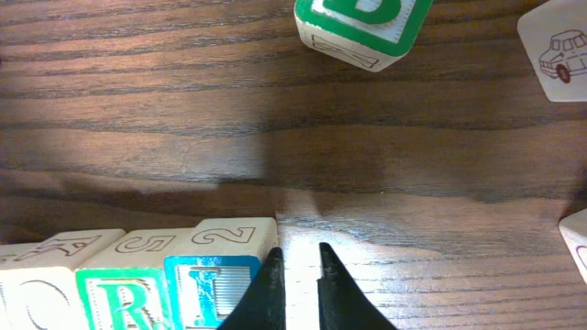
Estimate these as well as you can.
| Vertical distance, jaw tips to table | 2 cm |
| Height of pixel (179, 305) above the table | 3 cm |
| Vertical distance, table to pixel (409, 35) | 3 cm |
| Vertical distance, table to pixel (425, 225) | 0 cm |
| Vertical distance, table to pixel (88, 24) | 0 cm |
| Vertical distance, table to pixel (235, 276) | 3 cm |
